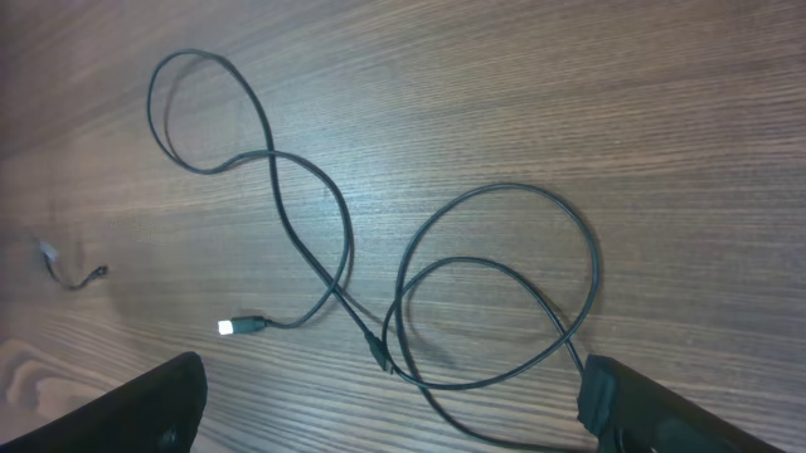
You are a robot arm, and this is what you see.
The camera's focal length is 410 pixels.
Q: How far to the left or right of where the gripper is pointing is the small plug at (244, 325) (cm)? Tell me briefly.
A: 14.2 cm to the left, roughly.
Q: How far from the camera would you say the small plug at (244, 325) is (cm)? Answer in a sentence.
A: The small plug at (244, 325) sits about 37.1 cm away.
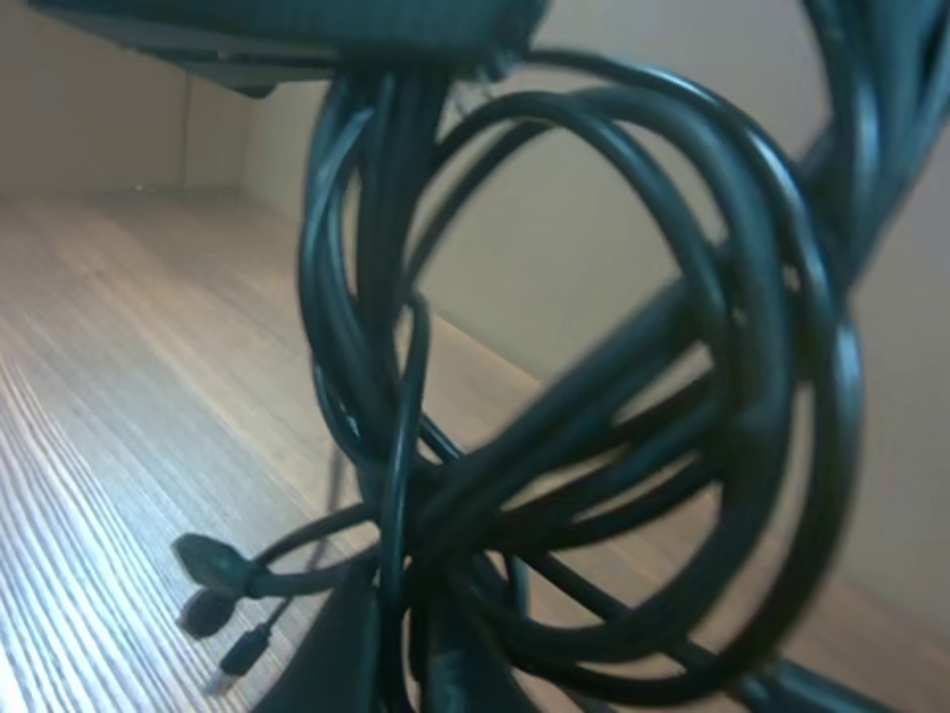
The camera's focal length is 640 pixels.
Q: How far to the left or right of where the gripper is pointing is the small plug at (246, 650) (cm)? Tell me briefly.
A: 9.9 cm to the left, roughly.
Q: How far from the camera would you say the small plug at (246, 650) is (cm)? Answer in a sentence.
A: The small plug at (246, 650) sits about 40.3 cm away.
